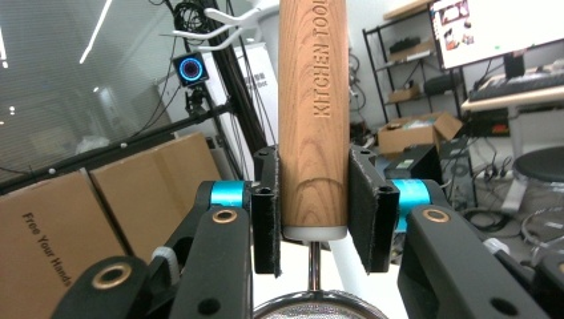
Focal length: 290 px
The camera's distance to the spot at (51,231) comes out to 1.65 meters.
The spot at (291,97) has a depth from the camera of 0.10 meters.
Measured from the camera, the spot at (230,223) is 0.07 meters away.
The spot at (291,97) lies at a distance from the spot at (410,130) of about 2.71 meters.
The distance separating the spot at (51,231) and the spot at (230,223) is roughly 2.09 meters.
